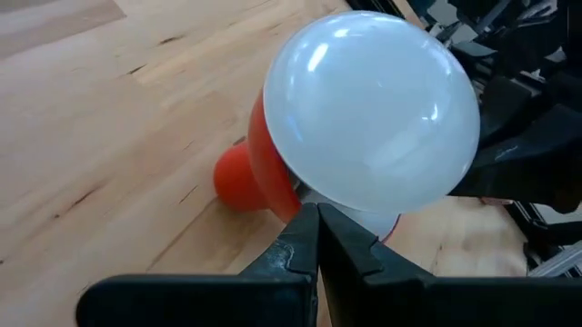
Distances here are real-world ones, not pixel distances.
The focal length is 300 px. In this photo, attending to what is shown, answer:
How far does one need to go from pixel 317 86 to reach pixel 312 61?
0.012m

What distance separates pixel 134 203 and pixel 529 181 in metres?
0.256

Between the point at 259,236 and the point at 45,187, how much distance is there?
16.0cm

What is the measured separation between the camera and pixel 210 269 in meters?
0.233

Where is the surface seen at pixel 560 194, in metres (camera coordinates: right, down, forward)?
(0.146, 0.016, 0.159)

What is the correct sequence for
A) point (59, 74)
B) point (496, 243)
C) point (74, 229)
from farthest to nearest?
point (496, 243) > point (59, 74) > point (74, 229)

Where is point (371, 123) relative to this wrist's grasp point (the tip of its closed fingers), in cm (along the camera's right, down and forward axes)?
(2.4, -3.7, 1.7)

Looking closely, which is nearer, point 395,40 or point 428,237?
point 395,40

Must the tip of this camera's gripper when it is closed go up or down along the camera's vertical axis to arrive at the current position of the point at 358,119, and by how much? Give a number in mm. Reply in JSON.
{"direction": "up", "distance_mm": 39}

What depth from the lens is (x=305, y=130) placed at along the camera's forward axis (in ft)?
0.413

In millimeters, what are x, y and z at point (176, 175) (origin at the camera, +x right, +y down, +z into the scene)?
(-95, 8, 241)

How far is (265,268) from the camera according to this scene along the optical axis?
61mm

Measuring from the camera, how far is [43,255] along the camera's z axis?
0.181 metres

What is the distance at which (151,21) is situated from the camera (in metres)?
0.270

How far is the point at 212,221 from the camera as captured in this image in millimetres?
246

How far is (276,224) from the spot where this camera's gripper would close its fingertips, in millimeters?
175

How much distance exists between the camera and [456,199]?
0.481 meters

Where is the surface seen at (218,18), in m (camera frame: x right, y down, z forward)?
(-0.080, -0.159, 0.315)

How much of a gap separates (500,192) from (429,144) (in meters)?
0.074

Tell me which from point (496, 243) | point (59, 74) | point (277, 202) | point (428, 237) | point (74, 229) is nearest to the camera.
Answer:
point (277, 202)

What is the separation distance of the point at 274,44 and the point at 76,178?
0.250 m

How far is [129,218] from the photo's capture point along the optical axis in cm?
21.3

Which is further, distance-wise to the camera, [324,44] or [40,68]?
[40,68]

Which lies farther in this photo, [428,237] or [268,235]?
[428,237]

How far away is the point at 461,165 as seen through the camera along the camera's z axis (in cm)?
13.4

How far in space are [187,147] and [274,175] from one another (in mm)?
132

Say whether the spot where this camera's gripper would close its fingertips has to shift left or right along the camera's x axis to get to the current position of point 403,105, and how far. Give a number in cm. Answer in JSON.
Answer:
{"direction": "right", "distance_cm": 3.8}
